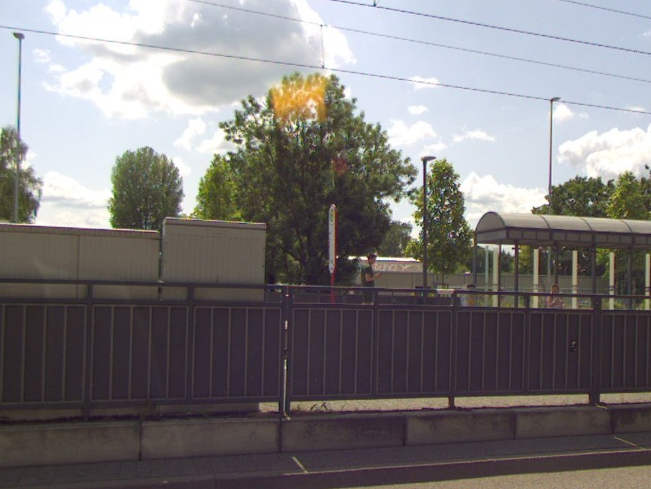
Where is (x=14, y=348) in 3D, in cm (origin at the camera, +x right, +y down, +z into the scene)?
(-210, 67, 468)

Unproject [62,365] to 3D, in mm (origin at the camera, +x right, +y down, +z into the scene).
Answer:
(-1811, 802, 4760)

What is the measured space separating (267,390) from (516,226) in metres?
14.3

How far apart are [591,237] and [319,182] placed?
32886 millimetres

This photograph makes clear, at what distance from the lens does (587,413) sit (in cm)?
577

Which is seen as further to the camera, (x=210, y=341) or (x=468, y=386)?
(x=468, y=386)

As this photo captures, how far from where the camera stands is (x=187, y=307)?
504 cm

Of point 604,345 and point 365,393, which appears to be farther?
point 604,345

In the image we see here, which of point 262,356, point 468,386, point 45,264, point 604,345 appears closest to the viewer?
point 45,264

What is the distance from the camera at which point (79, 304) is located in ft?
15.8

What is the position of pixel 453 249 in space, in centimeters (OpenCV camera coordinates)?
(742, 29, 3908)

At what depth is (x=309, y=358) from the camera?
5256 mm

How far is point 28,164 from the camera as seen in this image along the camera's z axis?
5875 centimetres

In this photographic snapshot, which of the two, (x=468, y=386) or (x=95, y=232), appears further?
(x=468, y=386)

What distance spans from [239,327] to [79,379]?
118 centimetres

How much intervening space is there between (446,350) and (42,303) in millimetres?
3096

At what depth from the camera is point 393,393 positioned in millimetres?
5468

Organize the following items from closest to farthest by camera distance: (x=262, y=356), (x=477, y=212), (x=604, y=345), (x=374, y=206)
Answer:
(x=262, y=356)
(x=604, y=345)
(x=477, y=212)
(x=374, y=206)

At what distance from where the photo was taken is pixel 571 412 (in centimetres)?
573

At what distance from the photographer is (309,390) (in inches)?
209

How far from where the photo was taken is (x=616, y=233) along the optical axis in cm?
1917

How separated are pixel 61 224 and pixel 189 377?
1432mm

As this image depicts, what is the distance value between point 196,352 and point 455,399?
7.47ft
